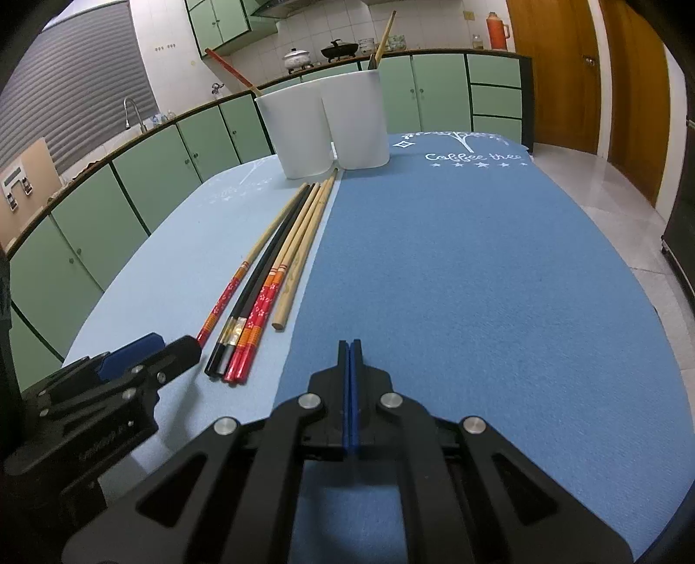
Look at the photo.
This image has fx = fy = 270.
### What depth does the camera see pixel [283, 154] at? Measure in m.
about 0.305 m

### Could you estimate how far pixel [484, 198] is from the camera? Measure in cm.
about 20.8 cm

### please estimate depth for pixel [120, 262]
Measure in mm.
about 1013 mm

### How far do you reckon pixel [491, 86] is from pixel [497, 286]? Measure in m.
about 1.867 m

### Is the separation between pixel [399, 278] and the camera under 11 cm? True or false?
false

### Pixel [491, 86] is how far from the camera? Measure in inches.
about 46.8 in

